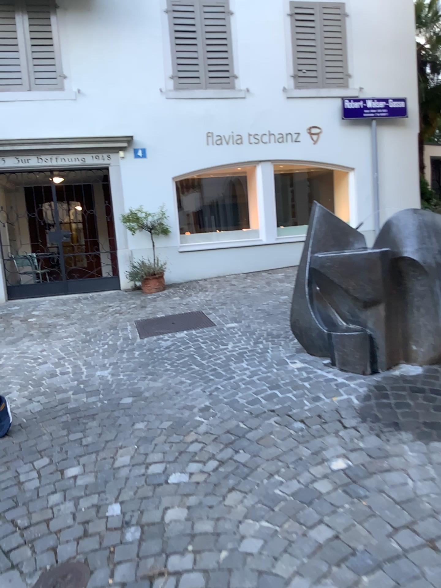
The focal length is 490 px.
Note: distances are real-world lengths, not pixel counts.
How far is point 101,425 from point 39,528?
3.19 feet

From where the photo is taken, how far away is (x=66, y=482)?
2.53 metres

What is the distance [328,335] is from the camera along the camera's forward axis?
352 cm

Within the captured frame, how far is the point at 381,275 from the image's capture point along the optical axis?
3.27 m

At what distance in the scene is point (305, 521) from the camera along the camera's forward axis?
1.95 metres

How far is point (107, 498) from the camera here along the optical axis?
7.64 feet

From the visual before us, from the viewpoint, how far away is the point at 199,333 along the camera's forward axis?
493cm

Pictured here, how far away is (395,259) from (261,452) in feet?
5.42

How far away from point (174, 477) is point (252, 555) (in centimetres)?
71

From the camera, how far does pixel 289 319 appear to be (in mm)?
3918

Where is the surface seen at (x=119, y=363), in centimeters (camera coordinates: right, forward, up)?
(-88, 429, -66)

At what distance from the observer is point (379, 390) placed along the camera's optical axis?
2939mm

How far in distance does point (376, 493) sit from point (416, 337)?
4.93 ft

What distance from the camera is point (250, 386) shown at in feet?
11.1

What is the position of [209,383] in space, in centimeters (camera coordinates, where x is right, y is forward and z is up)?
(-8, 356, -70)

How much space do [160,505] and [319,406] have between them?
44.7 inches

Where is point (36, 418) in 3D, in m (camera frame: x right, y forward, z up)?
(-1.26, 3.35, -0.90)

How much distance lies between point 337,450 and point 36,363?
3.05m
